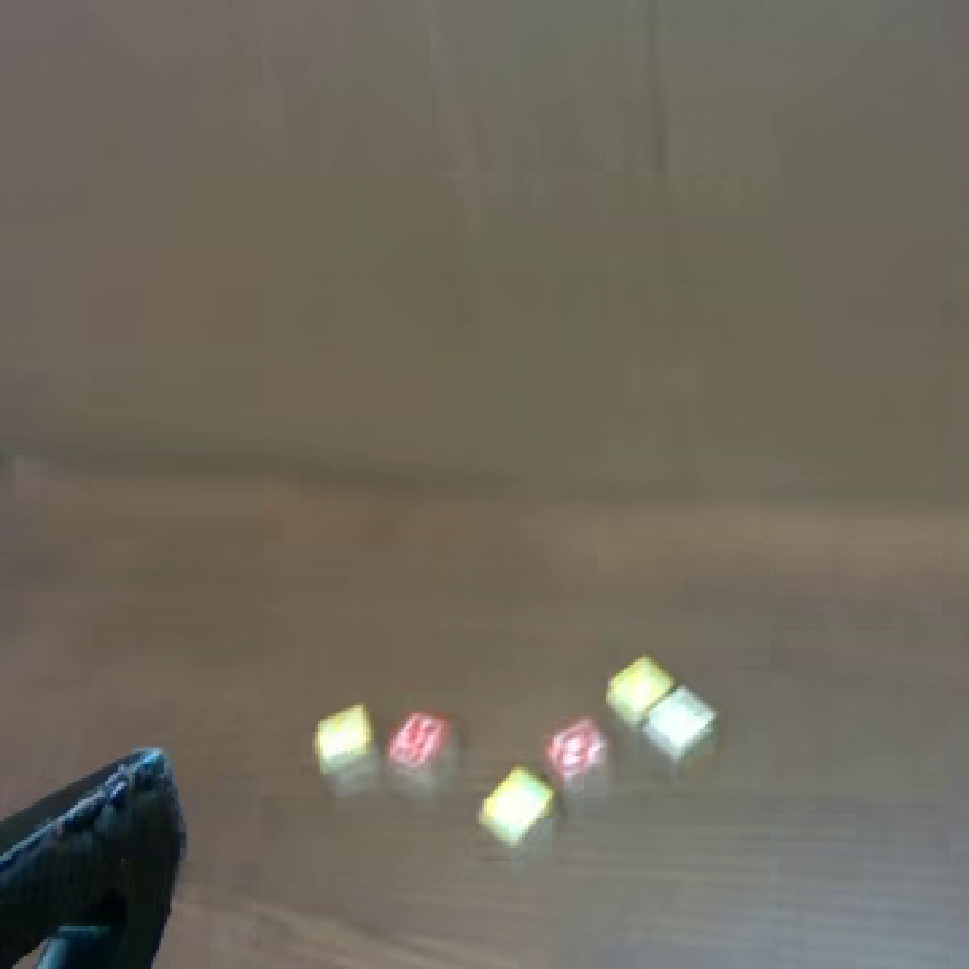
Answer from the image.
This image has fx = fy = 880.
Give me the depth of the yellow-faced cube @ (518, 806).
Answer: 485 mm
how far left or right do the fingers have to go to be in line with the yellow-faced cube @ (518, 806)
Answer: left by 46 mm
Please report the up or down distance, in the wrist camera image, between the gripper's pointing line and the yellow-faced cube @ (518, 806).
Answer: down by 295 mm
